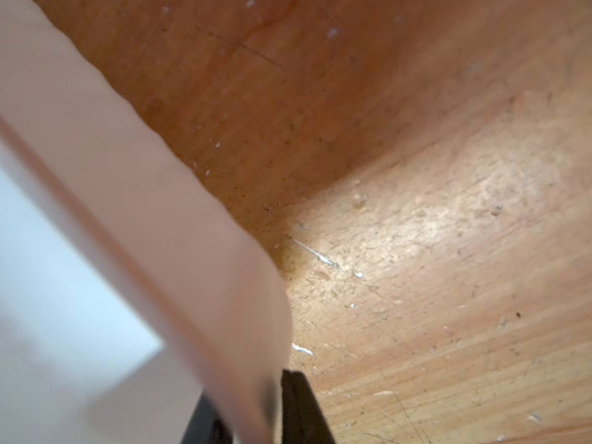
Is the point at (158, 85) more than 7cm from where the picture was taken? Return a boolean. True
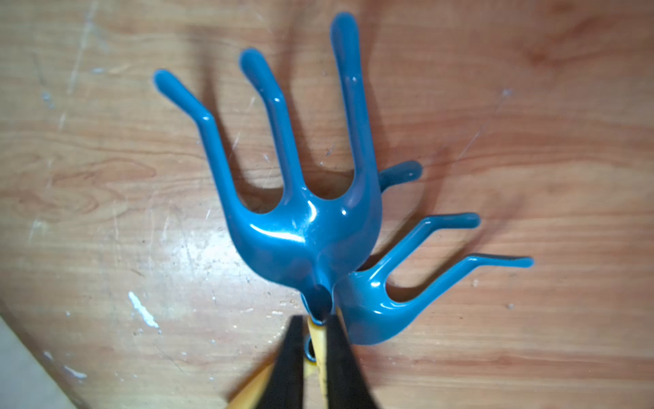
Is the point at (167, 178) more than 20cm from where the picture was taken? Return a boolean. False
